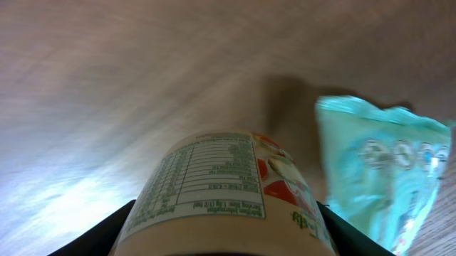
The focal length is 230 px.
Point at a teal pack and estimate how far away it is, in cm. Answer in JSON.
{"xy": [385, 146], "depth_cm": 14.4}
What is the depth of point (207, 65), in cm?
14.8
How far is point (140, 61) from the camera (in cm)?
14.8
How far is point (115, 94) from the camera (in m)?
0.151
